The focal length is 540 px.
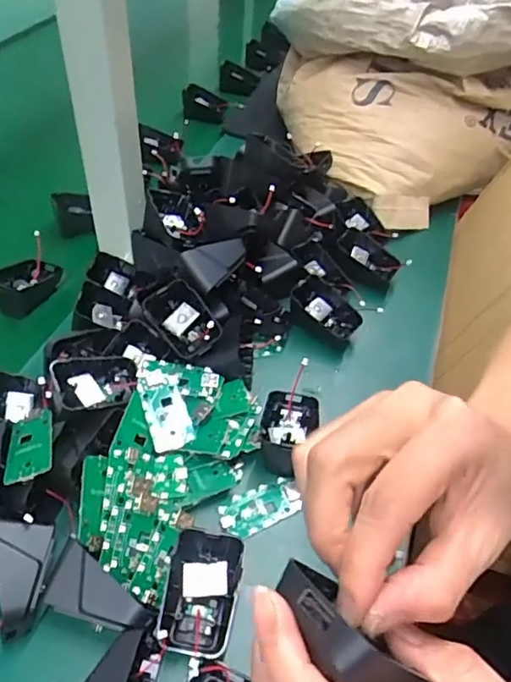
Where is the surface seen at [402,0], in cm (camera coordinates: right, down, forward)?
(20.8, -48.3, 77.2)

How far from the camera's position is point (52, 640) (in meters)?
0.341

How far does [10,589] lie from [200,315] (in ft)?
0.818

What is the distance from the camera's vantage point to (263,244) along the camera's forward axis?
0.559 meters

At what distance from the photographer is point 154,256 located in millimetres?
521

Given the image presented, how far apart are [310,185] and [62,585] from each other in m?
0.497

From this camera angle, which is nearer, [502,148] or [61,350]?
[61,350]

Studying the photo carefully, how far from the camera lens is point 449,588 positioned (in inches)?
7.12

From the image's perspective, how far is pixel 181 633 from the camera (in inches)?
13.28

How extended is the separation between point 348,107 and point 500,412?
538 millimetres

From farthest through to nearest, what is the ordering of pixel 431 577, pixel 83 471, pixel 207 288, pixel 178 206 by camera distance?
1. pixel 178 206
2. pixel 207 288
3. pixel 83 471
4. pixel 431 577

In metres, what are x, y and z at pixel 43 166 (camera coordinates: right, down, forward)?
(-0.260, -0.215, 0.669)

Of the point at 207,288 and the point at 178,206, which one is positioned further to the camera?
the point at 178,206

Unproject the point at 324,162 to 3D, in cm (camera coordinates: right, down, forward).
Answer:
(8.3, -21.4, 65.3)

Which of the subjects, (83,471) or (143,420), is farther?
(143,420)

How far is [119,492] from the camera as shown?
377mm

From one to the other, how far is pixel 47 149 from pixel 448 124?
1.591 feet

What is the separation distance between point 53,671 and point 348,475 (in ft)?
0.840

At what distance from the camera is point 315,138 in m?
0.721

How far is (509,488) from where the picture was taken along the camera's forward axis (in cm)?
20.2

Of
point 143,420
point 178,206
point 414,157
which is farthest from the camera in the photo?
point 414,157

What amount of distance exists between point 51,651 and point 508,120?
0.727m

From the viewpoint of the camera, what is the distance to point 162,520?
38.0 cm
